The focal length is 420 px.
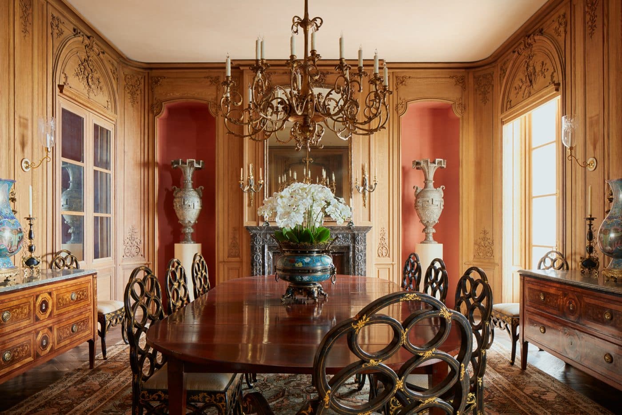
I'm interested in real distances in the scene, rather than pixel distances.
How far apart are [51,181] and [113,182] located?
4.20 ft

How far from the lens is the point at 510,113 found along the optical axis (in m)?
4.81

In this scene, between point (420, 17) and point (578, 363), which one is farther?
point (420, 17)

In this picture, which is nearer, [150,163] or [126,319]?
[126,319]

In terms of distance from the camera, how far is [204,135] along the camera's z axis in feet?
19.2

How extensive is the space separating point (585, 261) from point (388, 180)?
107 inches

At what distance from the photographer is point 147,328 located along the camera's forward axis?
1832mm

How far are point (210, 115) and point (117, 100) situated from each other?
3.93 ft

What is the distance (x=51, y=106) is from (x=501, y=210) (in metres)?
4.91

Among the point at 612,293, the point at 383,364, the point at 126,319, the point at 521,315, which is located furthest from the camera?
the point at 521,315

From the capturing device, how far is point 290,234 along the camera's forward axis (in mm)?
2311

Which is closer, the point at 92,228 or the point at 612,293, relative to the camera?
the point at 612,293

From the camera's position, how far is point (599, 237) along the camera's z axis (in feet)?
8.86

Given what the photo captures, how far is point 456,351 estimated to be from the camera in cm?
148

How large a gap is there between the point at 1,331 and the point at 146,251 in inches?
124

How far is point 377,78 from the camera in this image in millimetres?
2553

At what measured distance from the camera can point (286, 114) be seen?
8.53ft

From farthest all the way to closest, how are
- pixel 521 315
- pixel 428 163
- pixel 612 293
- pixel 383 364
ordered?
pixel 428 163
pixel 521 315
pixel 612 293
pixel 383 364

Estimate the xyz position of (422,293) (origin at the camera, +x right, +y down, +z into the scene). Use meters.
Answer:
(0.29, 0.23, 1.10)

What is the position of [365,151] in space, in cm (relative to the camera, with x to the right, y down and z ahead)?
(71, -73, 545)

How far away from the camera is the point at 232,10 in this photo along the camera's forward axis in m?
4.06

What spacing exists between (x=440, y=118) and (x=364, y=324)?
5301mm

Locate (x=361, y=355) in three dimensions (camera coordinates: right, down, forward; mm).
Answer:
(131, 380, 1074)
